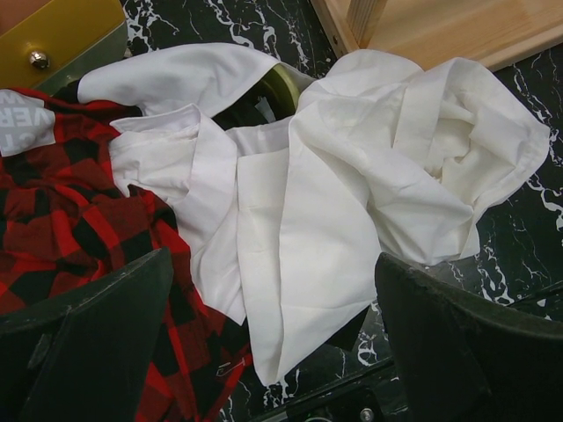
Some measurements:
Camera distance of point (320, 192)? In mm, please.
303
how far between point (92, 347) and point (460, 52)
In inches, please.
24.0
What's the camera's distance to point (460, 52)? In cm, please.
51.8
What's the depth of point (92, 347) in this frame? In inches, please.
3.3
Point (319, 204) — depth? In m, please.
0.306
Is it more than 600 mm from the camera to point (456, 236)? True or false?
False.
